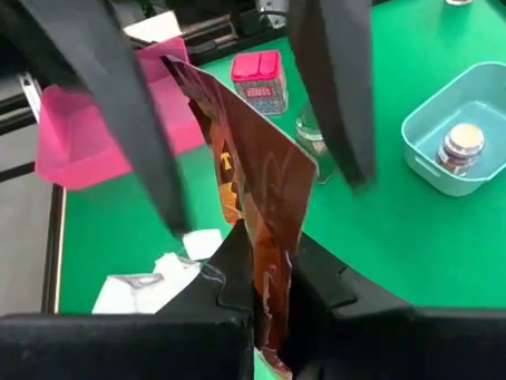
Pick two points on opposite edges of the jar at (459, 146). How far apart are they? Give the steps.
Actual span ~ 3.6 cm
Edge pixels: (445, 139), (477, 156)
Apparent span = sqrt((477 - 445)**2 + (156 - 139)**2) = 36 px
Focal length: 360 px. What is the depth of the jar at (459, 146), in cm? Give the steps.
Distance from the camera = focal length * actual span / apparent span = 360 * 3.6 / 36 = 36.0 cm
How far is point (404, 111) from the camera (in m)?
0.486
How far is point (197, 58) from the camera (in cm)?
63.1
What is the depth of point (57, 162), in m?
0.550
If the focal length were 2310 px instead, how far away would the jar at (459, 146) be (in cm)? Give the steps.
Distance from the camera = focal length * actual span / apparent span = 2310 * 3.6 / 36 = 231.0 cm
